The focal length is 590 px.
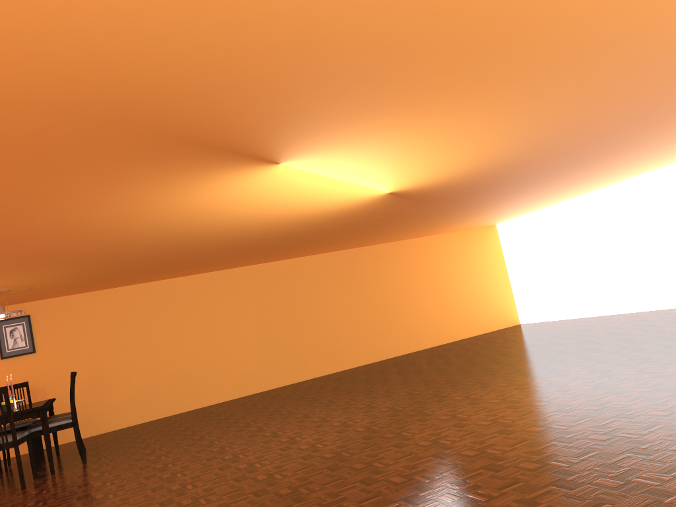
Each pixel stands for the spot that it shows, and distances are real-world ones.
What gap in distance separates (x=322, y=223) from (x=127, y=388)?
344cm

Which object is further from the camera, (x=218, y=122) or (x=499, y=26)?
(x=218, y=122)

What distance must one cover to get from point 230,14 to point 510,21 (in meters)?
1.05

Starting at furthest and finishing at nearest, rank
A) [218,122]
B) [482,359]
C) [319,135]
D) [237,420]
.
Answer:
[482,359] > [237,420] > [319,135] > [218,122]

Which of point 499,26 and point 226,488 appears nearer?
point 499,26

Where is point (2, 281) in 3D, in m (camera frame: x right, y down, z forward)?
(-2.99, 0.25, 5.22)

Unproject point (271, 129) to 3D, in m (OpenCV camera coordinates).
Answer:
(-0.31, -0.58, 2.75)

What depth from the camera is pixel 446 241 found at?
9.50 m

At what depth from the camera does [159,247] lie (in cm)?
519

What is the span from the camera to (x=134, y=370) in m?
7.30

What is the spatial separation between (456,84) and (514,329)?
7066 mm

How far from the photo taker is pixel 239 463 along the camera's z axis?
3.77m

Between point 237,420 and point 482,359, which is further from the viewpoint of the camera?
point 482,359

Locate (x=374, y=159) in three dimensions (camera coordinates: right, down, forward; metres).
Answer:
(0.23, -0.60, 3.73)

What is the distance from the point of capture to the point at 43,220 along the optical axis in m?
3.49

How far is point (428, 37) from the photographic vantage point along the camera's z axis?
2.13m

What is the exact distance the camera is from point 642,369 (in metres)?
4.01

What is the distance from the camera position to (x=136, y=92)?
2.06m

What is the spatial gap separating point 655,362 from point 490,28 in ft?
10.1

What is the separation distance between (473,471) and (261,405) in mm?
4174

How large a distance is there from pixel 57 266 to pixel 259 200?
2113 mm

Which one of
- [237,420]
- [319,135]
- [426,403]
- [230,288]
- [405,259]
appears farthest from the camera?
[405,259]

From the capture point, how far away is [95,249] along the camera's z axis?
4.67 m
